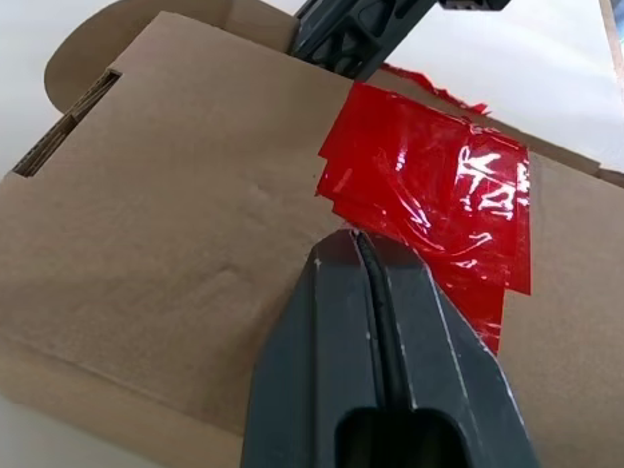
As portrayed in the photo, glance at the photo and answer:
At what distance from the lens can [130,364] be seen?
0.084m

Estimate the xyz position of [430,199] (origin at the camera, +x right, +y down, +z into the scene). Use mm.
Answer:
(26, -8, 116)

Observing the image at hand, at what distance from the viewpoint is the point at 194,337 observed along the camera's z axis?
0.289ft

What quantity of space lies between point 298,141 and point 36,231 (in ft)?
0.182

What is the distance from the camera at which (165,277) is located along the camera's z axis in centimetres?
9.3

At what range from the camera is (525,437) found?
58 millimetres

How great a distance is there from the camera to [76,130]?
0.106m

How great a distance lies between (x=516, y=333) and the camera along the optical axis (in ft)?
0.333

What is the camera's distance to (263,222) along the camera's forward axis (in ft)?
0.341

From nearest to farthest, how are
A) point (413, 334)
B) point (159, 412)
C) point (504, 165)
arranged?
point (413, 334) → point (159, 412) → point (504, 165)

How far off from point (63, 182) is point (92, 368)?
0.037m

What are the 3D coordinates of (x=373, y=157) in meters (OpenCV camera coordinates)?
(0.014, -0.018, 0.119)

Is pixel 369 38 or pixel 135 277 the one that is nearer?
pixel 135 277

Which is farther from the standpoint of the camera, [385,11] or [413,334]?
[385,11]

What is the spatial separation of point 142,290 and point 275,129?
48 millimetres

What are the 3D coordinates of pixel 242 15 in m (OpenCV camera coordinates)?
(-0.019, -0.060, 0.143)

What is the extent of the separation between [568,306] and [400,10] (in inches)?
3.54

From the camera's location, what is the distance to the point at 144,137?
0.109 m

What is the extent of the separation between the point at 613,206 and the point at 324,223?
7.7 centimetres

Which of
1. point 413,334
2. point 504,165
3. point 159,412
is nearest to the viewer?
point 413,334

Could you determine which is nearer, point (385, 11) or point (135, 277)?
point (135, 277)

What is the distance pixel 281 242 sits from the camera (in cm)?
10.2

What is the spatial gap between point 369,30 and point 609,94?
241mm
